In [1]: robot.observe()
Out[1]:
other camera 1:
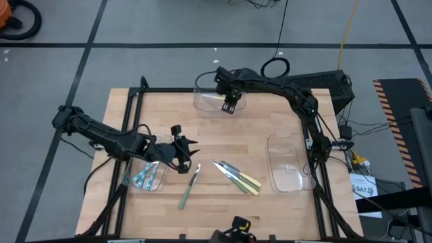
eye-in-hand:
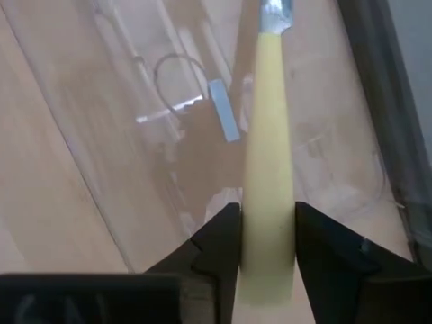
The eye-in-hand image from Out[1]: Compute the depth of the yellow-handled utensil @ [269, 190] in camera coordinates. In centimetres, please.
9.9 cm

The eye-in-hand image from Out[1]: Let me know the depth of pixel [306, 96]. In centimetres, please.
18.8 cm

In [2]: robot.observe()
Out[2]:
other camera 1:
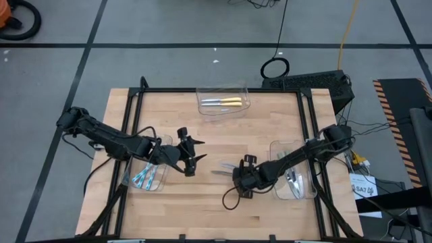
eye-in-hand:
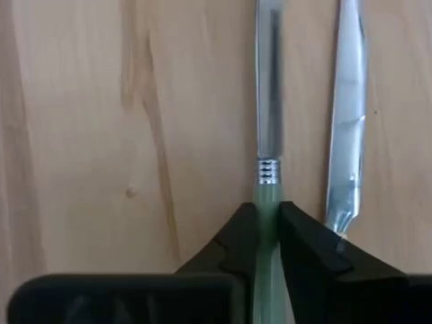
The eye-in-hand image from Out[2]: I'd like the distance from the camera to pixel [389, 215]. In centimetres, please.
11.7 cm

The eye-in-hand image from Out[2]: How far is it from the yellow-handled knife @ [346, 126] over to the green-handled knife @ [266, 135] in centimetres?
3.3 cm

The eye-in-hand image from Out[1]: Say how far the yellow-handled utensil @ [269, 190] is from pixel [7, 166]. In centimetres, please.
17.3 cm

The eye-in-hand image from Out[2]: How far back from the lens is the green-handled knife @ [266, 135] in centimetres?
10.5 cm

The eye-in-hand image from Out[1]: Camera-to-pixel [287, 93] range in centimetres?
18.7 cm

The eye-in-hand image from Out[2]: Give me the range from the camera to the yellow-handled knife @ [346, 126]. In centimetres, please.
10.9 cm

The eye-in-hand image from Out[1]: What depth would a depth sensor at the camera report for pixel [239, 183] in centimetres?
19.5 cm

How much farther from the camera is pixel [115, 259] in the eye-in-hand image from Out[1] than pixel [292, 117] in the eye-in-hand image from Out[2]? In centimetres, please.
8.9 cm

